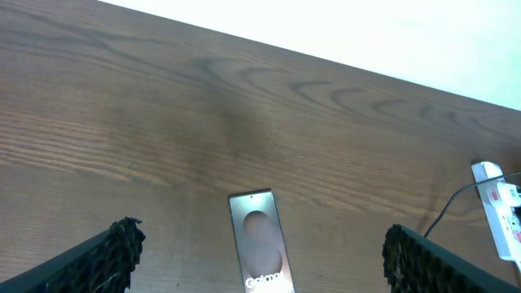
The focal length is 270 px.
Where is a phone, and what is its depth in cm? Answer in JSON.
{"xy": [256, 223], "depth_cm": 42.8}
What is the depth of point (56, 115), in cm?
41.4
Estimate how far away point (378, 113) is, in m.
0.600
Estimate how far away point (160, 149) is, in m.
0.436
